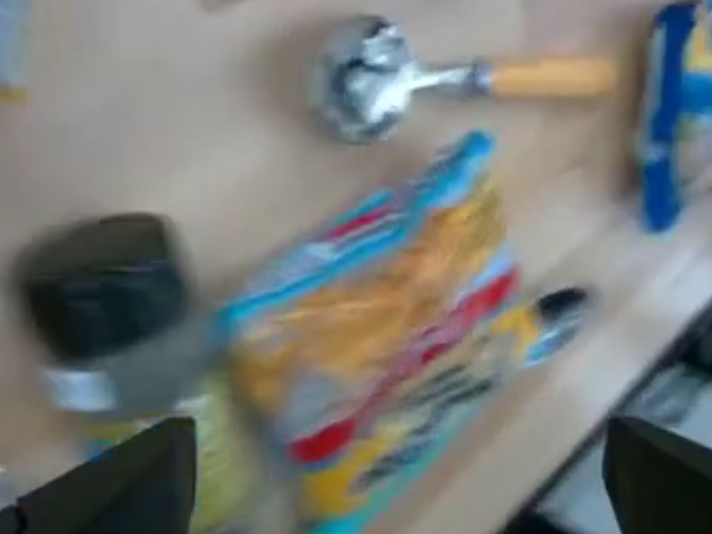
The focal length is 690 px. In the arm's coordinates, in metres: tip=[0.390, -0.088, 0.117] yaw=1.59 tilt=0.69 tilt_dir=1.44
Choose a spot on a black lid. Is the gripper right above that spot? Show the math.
Black lid: pixel (104, 289)
Spot straight below the gripper: (155, 282)
Error right in the picture ≈ -0.013 m
Error up in the picture ≈ 0.001 m
Picture right, in the arm's axes = (cos(yaw), sin(yaw)) = (cos(1.59), sin(1.59)) = (-0.019, 1.000)
Picture up, in the arm's axes = (-sin(yaw), cos(yaw)) = (-1.000, -0.019)
Move = error right * picture right + error up * picture up = -0.013 * (-0.019, 1.000) + 0.001 * (-1.000, -0.019) = (-0.001, -0.013) m
Target = tip + move = (0.390, -0.088) + (-0.001, -0.013) = (0.389, -0.101) m
Distance to move = sqrt((-0.001)^2 + (-0.013)^2) = 0.013 m
Lined up (within 0.02 m)? 0.013 < 0.02, so yes
